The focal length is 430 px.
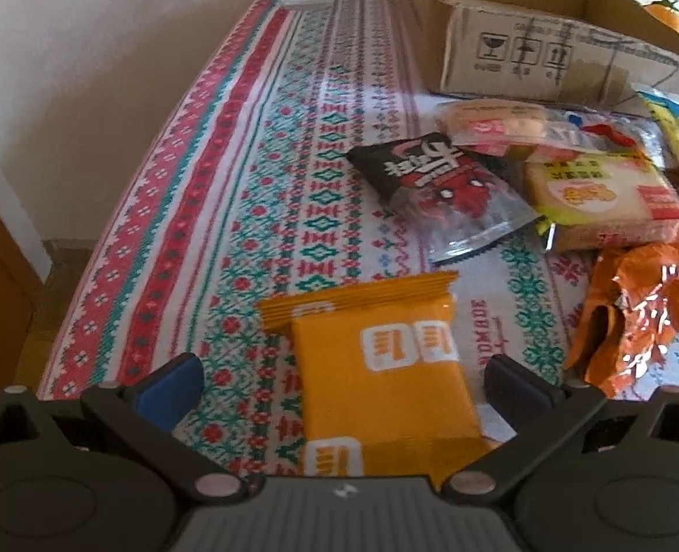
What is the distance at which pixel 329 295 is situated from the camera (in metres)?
0.146

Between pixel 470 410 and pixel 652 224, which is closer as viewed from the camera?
pixel 470 410

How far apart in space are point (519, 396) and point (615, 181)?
0.464 ft

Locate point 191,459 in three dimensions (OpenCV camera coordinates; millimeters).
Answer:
(-26, 32, 67)

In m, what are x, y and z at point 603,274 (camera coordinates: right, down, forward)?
(0.120, 0.001, 0.171)

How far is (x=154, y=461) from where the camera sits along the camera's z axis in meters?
0.065

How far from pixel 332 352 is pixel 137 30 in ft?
1.810

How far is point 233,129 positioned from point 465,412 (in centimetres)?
21.4

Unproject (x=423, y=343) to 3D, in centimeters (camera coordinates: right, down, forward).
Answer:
(2.6, 2.1, 13.0)

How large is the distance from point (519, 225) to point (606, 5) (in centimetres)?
41.2

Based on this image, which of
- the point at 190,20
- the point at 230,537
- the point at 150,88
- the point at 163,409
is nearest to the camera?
the point at 230,537

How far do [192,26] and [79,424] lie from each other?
0.542 m

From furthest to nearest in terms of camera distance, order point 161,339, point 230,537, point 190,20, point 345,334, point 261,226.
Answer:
point 190,20
point 261,226
point 161,339
point 345,334
point 230,537

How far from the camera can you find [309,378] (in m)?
0.124

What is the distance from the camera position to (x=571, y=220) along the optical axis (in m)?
0.173

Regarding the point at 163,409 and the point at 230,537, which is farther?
the point at 163,409

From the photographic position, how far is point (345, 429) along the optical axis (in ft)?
0.369

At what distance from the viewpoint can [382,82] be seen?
28.8 cm

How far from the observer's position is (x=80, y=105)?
55.1 cm

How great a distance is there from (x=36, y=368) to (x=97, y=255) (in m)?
0.726

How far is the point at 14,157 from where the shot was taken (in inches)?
24.30

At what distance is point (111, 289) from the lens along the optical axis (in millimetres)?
177

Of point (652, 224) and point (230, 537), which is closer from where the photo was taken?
point (230, 537)
